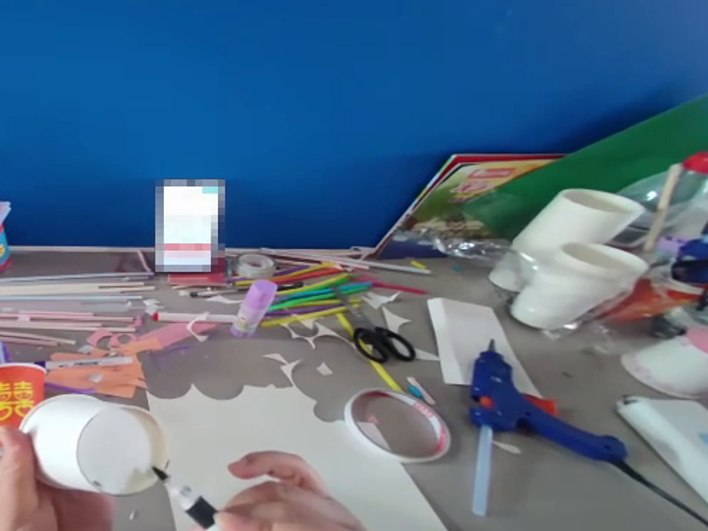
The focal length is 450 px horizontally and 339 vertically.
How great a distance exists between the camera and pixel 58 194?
58.4 cm

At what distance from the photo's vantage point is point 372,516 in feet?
1.39

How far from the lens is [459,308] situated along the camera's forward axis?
658 mm

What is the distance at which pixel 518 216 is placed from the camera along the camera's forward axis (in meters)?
0.74

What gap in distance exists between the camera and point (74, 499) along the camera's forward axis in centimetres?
23.0

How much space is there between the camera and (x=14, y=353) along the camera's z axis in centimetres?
37.8

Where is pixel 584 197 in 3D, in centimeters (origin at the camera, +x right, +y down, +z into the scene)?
(22.3, -10.1, 67.2)

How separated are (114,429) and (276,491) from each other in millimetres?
89

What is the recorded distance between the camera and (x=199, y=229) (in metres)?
0.52

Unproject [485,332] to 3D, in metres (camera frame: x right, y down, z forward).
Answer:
(0.131, 0.098, 0.648)

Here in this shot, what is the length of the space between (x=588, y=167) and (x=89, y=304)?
1.925 feet

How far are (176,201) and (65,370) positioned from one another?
284 mm

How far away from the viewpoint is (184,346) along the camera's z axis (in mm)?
479

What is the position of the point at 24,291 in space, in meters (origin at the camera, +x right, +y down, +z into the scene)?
(-0.364, 0.047, 0.445)

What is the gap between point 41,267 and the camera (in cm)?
48.4
